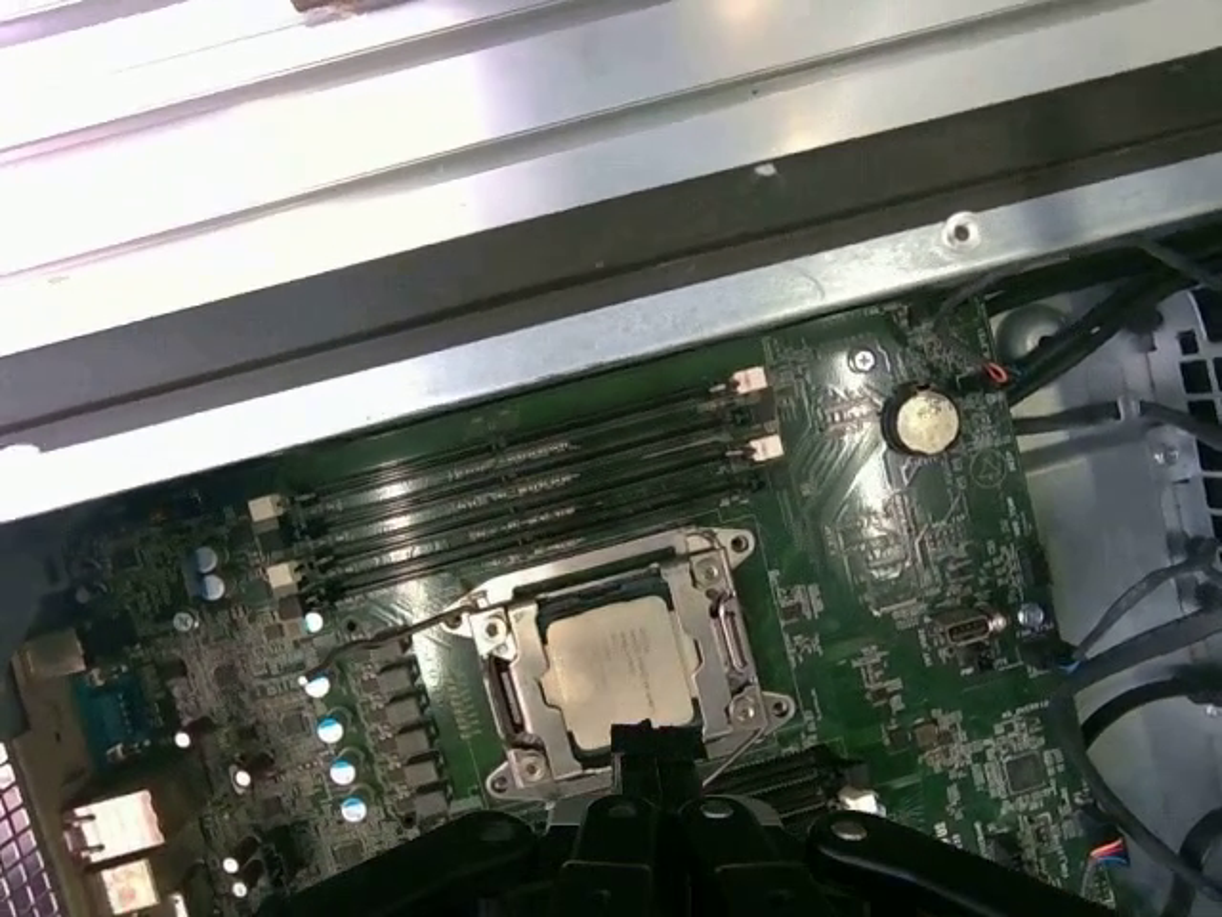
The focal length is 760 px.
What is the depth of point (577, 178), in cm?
26.2
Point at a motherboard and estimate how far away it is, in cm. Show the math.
Location: (766, 543)
Endpoints: (84, 758), (1046, 585)
Size in pixels = √((1046 - 84)² + (758 - 585)²) = 977 px
Physical size ≈ 31.0 cm
Depth = focal length × physical size / size in pixels = 760 × 31.0 / 977 = 24.1 cm
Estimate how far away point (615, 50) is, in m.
0.26
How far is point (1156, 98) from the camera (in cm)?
9.1
